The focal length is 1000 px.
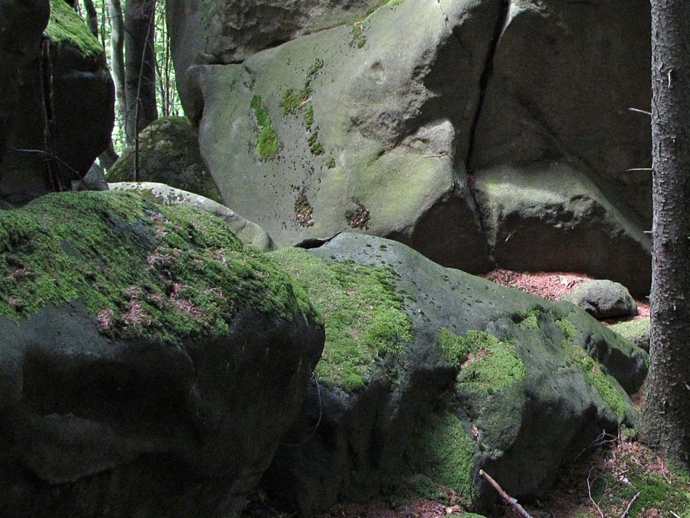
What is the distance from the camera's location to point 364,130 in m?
9.61

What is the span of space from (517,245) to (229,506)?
555 cm

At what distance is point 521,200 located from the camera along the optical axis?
956 centimetres

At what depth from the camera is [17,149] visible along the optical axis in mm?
4959

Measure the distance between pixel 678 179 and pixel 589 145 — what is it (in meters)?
3.65

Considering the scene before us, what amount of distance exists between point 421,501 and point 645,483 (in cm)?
190

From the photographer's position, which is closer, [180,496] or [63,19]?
[180,496]

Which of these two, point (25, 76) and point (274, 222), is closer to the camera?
point (25, 76)

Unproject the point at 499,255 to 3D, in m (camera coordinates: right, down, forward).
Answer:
(1.52, -0.03, 9.61)

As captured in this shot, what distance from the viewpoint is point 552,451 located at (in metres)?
6.28

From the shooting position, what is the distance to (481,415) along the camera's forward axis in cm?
597

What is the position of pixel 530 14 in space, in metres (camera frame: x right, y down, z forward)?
(1.77, -2.32, 9.29)

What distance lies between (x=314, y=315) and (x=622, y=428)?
2937mm

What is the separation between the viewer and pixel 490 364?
20.5ft

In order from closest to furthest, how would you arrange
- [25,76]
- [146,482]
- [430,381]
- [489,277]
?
[146,482]
[25,76]
[430,381]
[489,277]

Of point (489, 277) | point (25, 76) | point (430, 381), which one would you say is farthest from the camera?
point (489, 277)

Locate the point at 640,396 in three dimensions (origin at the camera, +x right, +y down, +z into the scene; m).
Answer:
(2.31, 1.07, 7.58)

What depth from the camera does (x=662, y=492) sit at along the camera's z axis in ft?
21.1

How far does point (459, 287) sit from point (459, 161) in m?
2.92

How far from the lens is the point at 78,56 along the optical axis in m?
5.31

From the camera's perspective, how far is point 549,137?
9.83 metres

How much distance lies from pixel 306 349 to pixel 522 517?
1.98 meters
